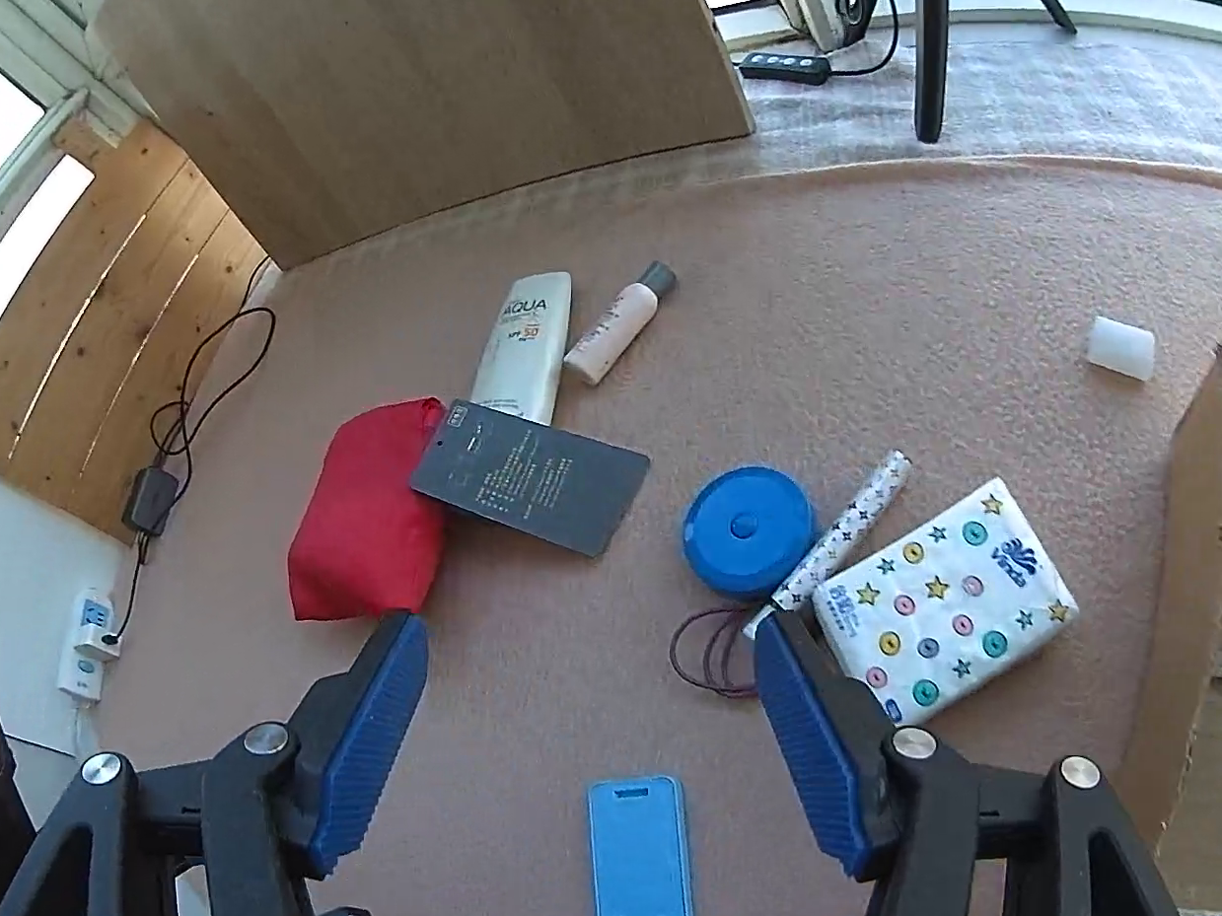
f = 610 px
Operator: How wide do my fingers need to spread to hold the dark card in cm?
Robot: 4.8 centimeters
Operator: If you measured the dark card with a tape, what would you get along its longest side in cm?
Robot: 9.7 centimeters
Operator: So how far is the small pink bottle located at (636, 304) from the red pouch located at (368, 540) in cm?
Robot: 17.6 centimeters
